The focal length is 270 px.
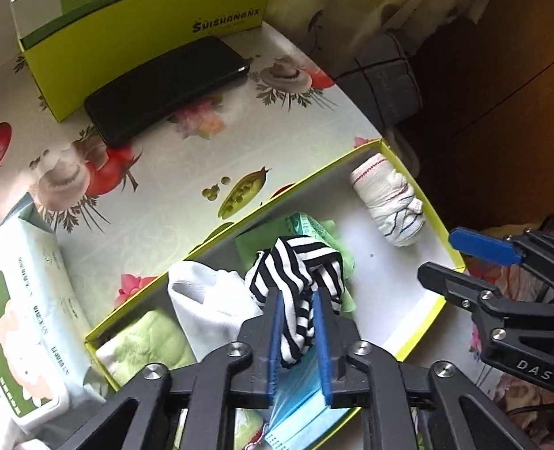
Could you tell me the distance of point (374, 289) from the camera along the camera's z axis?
21.6 cm

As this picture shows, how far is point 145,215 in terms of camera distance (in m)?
0.19

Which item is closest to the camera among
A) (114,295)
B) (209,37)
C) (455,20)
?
(114,295)

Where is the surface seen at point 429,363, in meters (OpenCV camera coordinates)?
(0.150, 0.139, 0.214)

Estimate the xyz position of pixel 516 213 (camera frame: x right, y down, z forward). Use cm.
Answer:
(84.6, -4.3, 68.6)

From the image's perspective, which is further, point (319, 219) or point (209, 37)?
point (209, 37)

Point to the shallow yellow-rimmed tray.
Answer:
[425,205]

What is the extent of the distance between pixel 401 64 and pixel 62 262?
29.46 inches

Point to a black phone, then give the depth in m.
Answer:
(165, 90), 0.215 m

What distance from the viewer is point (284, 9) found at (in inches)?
10.93

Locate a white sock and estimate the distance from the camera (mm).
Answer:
[209,302], 133 mm

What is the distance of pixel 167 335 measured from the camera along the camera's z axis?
147mm

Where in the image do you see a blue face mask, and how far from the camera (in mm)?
(297, 412), 148 mm

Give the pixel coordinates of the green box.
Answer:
(143, 20)

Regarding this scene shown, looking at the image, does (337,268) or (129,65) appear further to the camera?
(129,65)

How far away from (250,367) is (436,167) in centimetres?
97.2

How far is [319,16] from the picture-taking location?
322 millimetres

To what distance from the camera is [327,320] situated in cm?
9.7

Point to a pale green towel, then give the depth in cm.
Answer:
(152, 342), 13.7 cm

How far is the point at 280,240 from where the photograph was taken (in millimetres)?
175

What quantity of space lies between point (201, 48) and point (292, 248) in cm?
23.3

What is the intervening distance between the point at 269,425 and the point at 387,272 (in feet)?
0.52

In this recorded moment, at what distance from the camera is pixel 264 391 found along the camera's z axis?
67 mm
